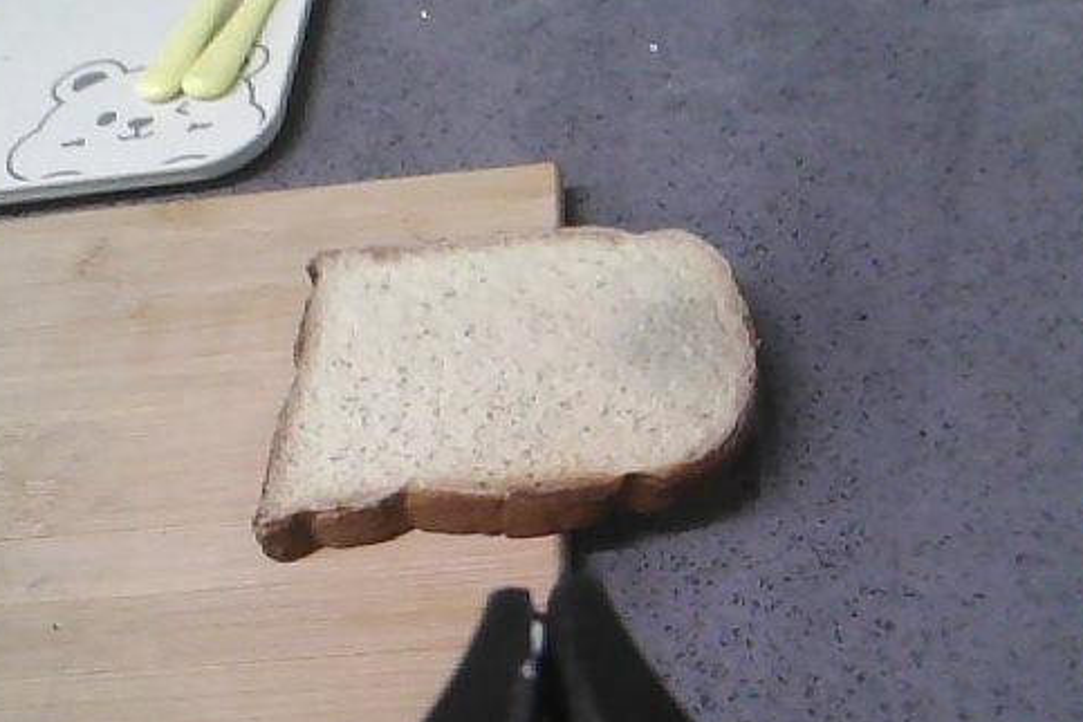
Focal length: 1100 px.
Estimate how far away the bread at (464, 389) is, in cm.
31.6
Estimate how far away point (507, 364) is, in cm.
32.1
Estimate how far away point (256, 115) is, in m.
0.484
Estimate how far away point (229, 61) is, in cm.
51.0
